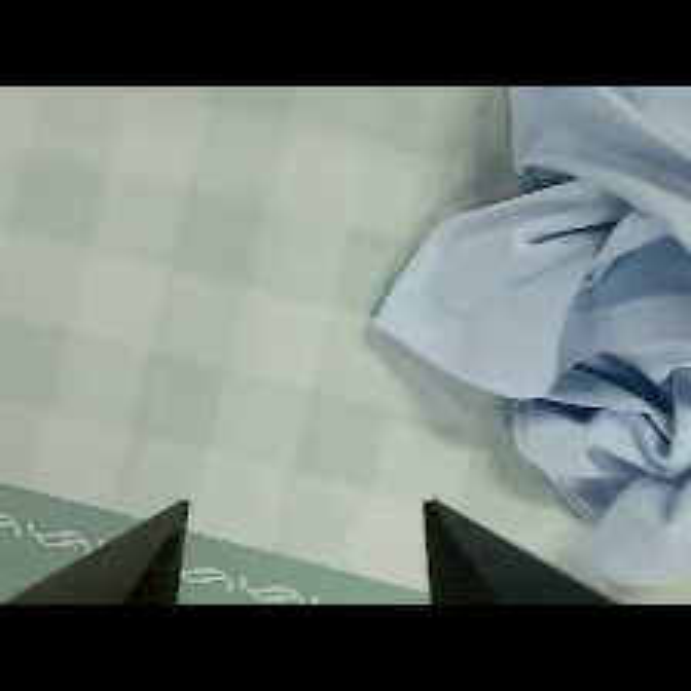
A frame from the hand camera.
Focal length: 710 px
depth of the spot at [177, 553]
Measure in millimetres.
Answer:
Around 182 mm.
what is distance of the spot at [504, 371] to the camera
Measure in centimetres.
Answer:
It's 32 cm away.
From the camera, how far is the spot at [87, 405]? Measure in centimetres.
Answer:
That's 34 cm.
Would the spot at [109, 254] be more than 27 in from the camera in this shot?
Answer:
No.
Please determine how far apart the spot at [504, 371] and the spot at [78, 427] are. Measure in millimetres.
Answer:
Estimated: 202 mm.
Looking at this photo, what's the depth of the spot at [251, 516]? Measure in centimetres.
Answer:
Looks like 34 cm.
